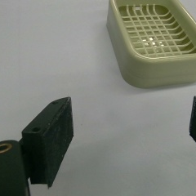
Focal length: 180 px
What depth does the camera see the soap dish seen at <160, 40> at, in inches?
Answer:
Roughly 7.2 in.
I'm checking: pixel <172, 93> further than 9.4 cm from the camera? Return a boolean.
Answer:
True
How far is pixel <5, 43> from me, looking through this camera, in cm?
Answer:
That's 20.4 cm.
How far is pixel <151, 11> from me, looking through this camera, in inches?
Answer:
About 8.6 in from the camera.
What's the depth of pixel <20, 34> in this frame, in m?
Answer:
Close to 0.214 m.
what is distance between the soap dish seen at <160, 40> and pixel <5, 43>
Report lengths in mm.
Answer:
Somewhere around 170 mm.
